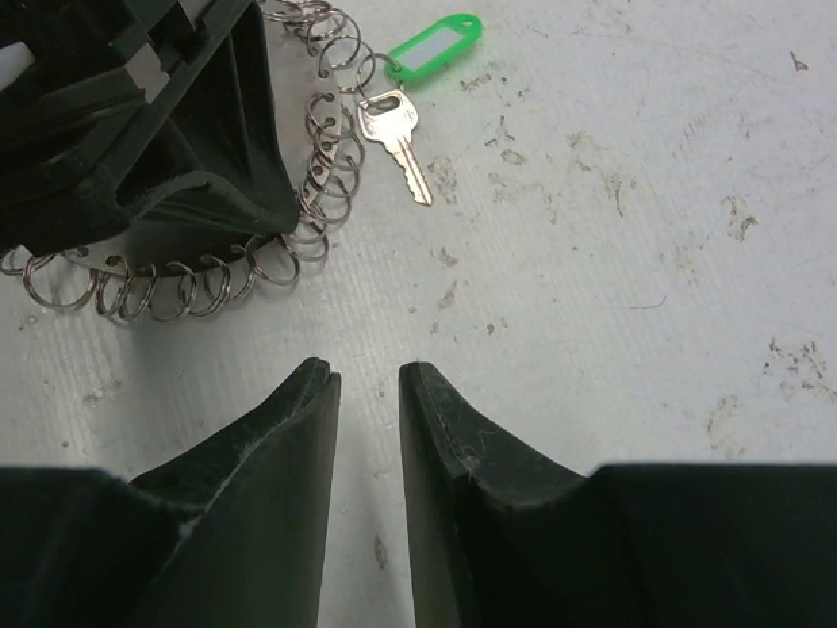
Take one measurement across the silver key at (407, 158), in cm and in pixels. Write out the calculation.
Real size ~ 5.3 cm
Opposite edges: (377, 97), (431, 205)
Size in the image = sqrt((431 - 377)**2 + (205 - 97)**2) = 121 px
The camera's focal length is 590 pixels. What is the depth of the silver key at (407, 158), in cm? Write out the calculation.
Distance = focal length * real size / size in the image = 590 * 5.3 / 121 = 25.8 cm
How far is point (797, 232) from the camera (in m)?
0.260
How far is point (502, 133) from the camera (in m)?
0.254
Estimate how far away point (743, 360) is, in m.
0.241
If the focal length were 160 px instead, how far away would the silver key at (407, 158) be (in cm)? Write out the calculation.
Distance = focal length * real size / size in the image = 160 * 5.3 / 121 = 7.0 cm
